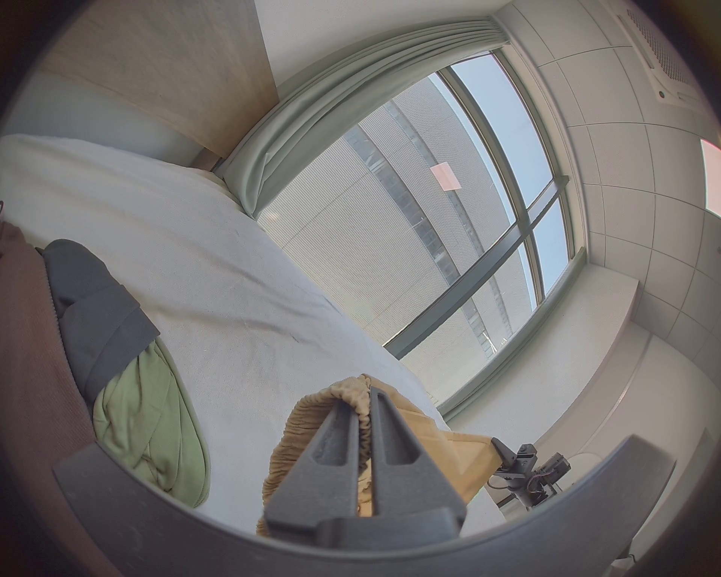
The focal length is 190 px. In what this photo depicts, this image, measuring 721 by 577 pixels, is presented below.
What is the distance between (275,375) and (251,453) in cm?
14.7

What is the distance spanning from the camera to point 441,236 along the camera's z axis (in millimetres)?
1287

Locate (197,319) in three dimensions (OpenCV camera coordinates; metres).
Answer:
(-0.236, 0.046, 0.229)

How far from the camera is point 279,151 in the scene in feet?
2.391

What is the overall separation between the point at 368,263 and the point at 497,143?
1.357 metres

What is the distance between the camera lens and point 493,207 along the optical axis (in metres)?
1.303

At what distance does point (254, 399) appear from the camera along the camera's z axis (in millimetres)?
228

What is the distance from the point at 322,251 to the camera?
1121 millimetres

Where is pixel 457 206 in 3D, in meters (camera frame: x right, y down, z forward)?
(0.695, -0.581, 1.234)

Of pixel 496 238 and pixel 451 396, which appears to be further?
pixel 451 396

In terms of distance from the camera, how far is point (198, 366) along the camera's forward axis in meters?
0.186

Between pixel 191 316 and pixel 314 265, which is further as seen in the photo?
pixel 314 265

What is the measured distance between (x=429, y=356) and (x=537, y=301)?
1.476 meters

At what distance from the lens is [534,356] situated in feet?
4.804

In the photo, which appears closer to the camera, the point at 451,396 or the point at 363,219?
the point at 363,219

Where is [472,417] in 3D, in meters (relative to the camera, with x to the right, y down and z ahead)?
(1.087, 1.255, 1.507)

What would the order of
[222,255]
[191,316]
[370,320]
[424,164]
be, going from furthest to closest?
[370,320] → [424,164] → [222,255] → [191,316]

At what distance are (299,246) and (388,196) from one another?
60.3 centimetres

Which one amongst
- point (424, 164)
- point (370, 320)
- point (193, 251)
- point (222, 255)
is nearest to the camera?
point (193, 251)

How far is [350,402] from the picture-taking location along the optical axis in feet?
0.236

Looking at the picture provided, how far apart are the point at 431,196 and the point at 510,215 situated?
34.45 inches

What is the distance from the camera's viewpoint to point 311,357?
1.478 ft

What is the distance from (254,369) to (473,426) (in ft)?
6.829
